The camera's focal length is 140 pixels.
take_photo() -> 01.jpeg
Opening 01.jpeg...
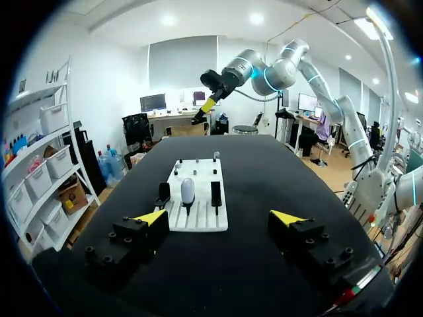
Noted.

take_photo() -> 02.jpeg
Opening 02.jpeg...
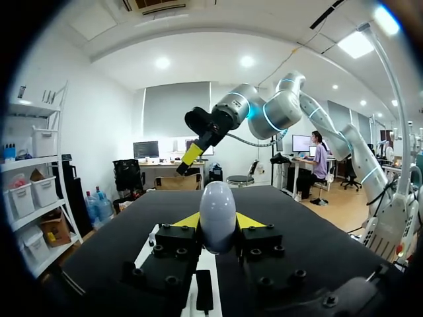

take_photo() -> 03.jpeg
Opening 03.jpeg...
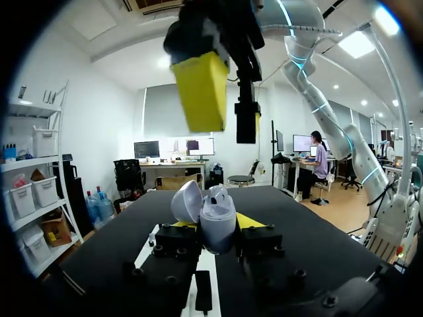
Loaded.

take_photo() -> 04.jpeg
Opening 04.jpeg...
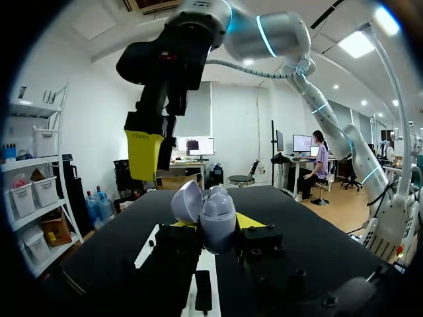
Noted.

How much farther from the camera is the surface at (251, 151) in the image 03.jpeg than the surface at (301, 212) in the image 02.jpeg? 8.5 feet
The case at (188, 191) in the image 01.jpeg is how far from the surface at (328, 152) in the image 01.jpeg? 10.8 feet
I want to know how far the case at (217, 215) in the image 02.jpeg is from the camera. 0.3 feet
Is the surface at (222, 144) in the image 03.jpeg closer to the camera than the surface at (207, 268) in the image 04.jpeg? No
